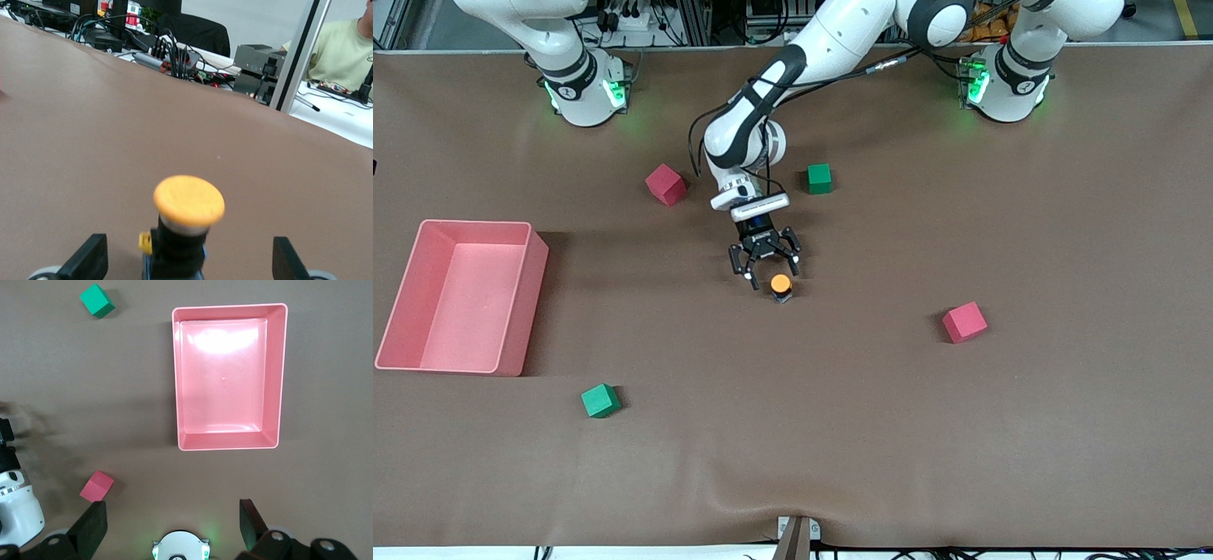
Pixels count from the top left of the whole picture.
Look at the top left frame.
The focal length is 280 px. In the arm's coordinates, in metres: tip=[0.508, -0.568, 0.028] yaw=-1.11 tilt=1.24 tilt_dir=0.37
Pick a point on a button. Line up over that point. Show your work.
Button: pixel (181, 241)
Where the gripper would land: (190, 252)
Error right in the image ~ -0.008 m
Error up in the image ~ -0.014 m (measured in the arm's xy plane; from this camera angle, the point appears above the landing spot)
Image right, in the arm's axes = (cos(yaw), sin(yaw)) = (cos(-1.11), sin(-1.11)) = (0.445, -0.896)
Image up, in the arm's axes = (-sin(yaw), cos(yaw)) = (0.896, 0.445)
Move = error right * image right + error up * image up = -0.008 * (0.445, -0.896) + (-0.014) * (0.896, 0.445) = (-0.016, 0.001) m
Goal = tip + move = (0.508, -0.568) + (-0.016, 0.001) = (0.492, -0.567) m
Distance to move = sqrt((-0.016)**2 + 0.001**2) = 0.016 m
Already lined up (within 0.02 m)? 0.016 < 0.02, so yes
